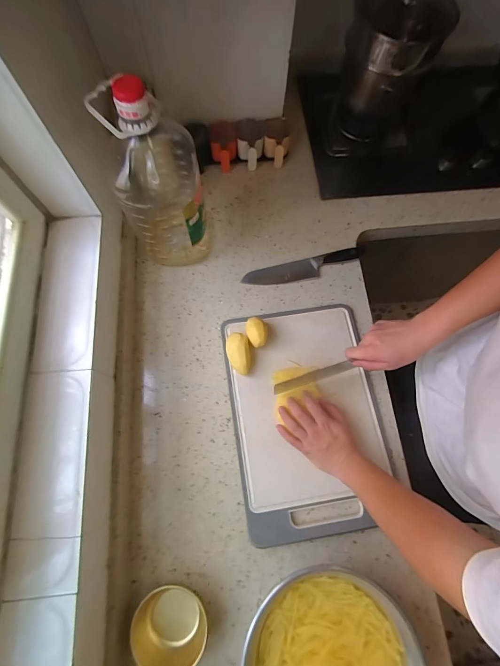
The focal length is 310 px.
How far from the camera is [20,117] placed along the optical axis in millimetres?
399

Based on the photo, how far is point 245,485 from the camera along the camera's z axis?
22.22 inches

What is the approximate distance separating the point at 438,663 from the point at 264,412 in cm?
47.7

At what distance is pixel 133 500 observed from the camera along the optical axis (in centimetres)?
55.8

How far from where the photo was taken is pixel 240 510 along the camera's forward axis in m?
0.56

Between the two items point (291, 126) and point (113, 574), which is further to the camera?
point (291, 126)

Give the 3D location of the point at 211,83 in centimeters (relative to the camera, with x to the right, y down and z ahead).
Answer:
(-8.1, -53.0, 65.4)

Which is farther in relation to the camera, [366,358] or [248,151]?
[248,151]

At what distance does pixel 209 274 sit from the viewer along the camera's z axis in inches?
27.85

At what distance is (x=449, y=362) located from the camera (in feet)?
1.71

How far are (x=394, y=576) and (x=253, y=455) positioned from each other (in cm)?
31.2

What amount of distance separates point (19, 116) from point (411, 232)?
808 mm

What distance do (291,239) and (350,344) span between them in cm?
28.9

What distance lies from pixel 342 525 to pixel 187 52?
0.90 m

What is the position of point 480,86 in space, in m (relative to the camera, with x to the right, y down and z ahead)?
(0.658, -0.706, 0.880)

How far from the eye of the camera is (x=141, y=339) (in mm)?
654

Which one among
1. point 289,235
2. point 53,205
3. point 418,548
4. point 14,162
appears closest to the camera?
point 418,548

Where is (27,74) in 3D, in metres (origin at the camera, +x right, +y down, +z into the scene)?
(-0.435, -0.504, 0.599)

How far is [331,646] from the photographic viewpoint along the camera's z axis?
45.4 centimetres

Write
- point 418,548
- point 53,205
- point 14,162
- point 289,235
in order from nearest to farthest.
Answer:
point 418,548
point 14,162
point 53,205
point 289,235

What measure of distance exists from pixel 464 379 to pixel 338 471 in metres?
0.26

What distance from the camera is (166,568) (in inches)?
21.02
